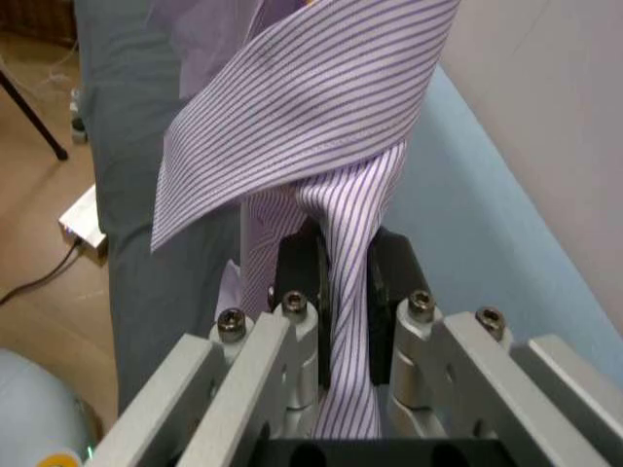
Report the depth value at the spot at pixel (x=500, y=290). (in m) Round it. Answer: Roughly 0.60 metres from the viewpoint.
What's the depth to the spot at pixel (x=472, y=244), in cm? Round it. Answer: Its depth is about 64 centimetres.
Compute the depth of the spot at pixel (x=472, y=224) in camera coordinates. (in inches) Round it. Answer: 25 inches, roughly.
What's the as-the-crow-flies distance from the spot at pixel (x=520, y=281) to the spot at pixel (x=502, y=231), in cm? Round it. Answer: Just about 8 centimetres.
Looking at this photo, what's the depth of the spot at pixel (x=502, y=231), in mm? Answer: The camera is 614 millimetres from the spot at pixel (x=502, y=231).
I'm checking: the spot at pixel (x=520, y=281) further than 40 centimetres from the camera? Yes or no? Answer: yes
